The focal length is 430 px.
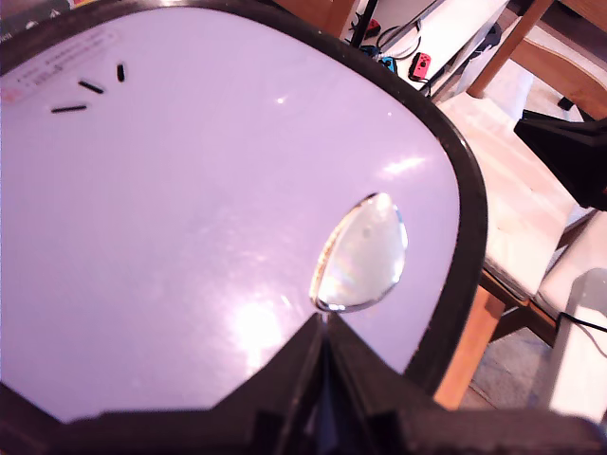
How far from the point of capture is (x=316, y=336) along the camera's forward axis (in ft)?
0.37

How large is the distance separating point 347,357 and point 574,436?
0.05m

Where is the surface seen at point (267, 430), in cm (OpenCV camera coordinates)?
(-0.6, 3.0, 6.3)

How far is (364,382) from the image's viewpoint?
0.289 feet

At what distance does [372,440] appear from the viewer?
0.231 ft

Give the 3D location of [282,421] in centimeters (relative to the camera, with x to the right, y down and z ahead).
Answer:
(-0.4, 3.3, 7.3)

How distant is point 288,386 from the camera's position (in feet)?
0.29

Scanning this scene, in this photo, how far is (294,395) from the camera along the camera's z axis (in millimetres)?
84

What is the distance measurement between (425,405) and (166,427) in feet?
0.15

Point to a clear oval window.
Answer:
(360,254)

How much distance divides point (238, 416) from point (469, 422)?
30 millimetres

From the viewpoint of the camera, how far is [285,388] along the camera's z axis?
8.7 cm

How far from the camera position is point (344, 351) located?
103mm

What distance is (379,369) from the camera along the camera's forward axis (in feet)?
0.31
